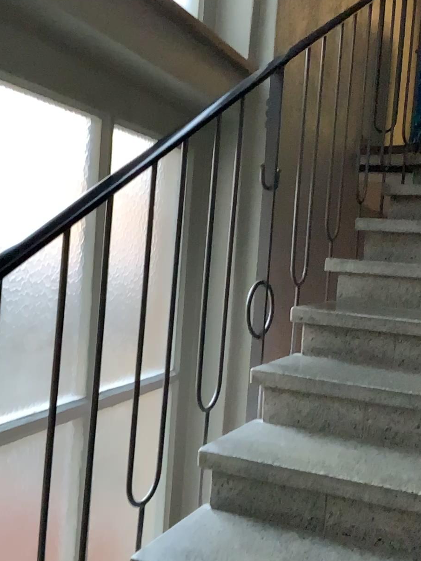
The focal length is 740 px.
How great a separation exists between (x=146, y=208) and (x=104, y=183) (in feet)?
0.91

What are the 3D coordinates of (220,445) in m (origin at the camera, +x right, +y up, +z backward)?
(0.03, -0.43, -1.94)

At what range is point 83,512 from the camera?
153 cm

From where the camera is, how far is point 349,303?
8.36 ft

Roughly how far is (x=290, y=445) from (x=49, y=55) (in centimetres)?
118

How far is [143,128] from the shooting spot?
2370 millimetres

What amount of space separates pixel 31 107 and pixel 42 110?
0.20 ft

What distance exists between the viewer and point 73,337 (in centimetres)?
184

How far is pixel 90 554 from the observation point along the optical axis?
2.18 m

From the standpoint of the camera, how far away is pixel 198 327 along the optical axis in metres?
1.97

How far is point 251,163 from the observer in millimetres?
2779

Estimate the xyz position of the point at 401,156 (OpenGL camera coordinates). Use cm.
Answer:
(86, 56, -332)

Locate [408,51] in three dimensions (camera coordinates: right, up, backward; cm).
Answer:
(97, 112, -359)

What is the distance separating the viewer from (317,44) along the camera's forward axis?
2535mm

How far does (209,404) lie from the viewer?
2.02 metres

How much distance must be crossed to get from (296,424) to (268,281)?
510 mm

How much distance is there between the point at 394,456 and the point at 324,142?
131cm
